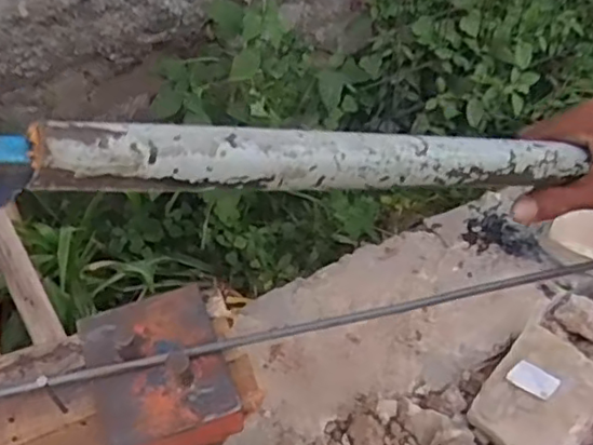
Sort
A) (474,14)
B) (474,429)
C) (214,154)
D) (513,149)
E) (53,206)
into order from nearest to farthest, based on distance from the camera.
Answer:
(214,154), (513,149), (474,429), (53,206), (474,14)

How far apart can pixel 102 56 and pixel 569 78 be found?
1.576 metres

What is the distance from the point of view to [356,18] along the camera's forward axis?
1872 mm

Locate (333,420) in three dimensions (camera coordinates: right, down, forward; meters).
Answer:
(0.079, 0.431, 1.442)

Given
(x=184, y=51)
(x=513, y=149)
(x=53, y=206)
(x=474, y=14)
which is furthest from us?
(x=474, y=14)

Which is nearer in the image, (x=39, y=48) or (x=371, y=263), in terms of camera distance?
(x=39, y=48)

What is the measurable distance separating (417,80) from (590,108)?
64.61 inches

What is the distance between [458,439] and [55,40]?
1.240 meters

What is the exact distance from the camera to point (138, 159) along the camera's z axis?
270 millimetres

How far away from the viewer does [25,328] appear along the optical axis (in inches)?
45.19

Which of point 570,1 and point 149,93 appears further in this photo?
point 570,1

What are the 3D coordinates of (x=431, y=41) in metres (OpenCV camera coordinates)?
(0.400, -0.537, 1.988)

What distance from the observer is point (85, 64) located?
1.579 m

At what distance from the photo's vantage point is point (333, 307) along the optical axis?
5.231 feet

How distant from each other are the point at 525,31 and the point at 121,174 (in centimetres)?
205.5

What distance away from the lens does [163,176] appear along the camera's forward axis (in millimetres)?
280

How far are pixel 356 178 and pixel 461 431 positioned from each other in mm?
1219

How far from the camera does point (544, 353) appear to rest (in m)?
1.482

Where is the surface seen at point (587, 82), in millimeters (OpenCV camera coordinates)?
(974, -470, 2281)

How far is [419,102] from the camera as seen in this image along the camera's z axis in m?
2.082

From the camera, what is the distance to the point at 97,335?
1.487 ft

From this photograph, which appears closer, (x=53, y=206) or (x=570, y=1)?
(x=53, y=206)

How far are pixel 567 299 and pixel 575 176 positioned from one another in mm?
1266
